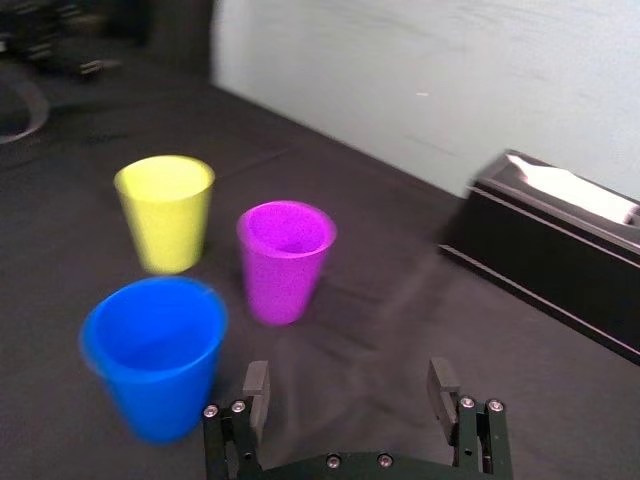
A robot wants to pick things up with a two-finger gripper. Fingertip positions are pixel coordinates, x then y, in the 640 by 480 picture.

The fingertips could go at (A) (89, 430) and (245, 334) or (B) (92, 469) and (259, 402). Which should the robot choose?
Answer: A

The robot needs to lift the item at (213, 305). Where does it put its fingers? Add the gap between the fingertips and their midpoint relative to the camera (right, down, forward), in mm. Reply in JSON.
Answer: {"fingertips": [[70, 375], [241, 342]], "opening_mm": 86, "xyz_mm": [-87, 60, 211]}

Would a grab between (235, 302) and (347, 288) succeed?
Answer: No

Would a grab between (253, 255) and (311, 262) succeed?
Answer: No

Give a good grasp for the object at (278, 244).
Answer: [[226, 250], [337, 267]]

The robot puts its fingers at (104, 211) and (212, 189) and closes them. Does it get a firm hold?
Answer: Yes

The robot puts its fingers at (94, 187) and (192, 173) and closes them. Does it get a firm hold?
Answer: No

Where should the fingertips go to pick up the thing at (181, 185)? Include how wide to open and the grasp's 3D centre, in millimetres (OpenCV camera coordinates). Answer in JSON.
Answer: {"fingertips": [[109, 210], [222, 207]], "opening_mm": 85, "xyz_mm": [-125, -30, 316]}

